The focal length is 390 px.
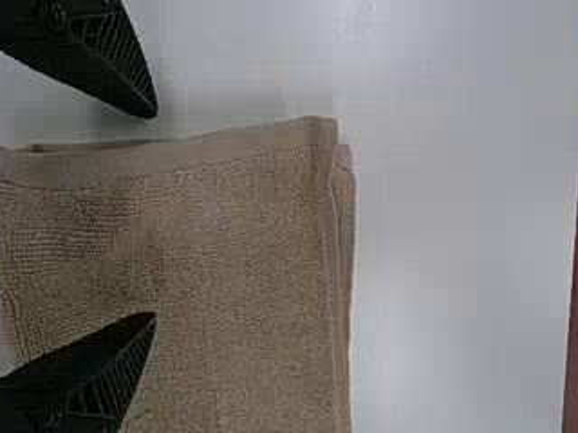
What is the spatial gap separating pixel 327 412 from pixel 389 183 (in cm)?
15.7

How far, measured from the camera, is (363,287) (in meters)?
0.253

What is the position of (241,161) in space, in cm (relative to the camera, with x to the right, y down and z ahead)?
(-2.5, -2.9, 20.8)

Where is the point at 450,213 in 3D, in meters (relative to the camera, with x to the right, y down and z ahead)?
(0.118, -0.002, 0.278)

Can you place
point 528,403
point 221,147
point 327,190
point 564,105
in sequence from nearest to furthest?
point 221,147 → point 327,190 → point 564,105 → point 528,403

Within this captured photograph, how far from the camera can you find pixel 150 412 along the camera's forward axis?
0.210 meters

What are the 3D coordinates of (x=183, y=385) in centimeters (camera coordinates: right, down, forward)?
(-5.7, 9.1, 21.4)

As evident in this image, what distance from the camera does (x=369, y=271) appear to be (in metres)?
0.253

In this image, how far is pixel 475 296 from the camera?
304 mm

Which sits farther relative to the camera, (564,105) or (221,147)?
(564,105)

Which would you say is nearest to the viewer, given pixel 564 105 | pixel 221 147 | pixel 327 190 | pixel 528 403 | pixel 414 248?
pixel 221 147

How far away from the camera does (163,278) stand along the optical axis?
0.658ft

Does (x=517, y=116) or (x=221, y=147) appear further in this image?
(x=517, y=116)

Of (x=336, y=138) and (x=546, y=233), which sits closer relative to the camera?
(x=336, y=138)

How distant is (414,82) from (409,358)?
194mm

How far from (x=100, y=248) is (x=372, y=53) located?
18.3 centimetres

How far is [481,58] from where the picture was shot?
268mm

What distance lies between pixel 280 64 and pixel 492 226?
0.209m

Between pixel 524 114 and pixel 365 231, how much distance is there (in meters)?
0.172

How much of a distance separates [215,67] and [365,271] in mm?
150

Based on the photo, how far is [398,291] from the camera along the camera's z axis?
26.7 cm

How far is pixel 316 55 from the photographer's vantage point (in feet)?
0.704

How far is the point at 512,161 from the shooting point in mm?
298
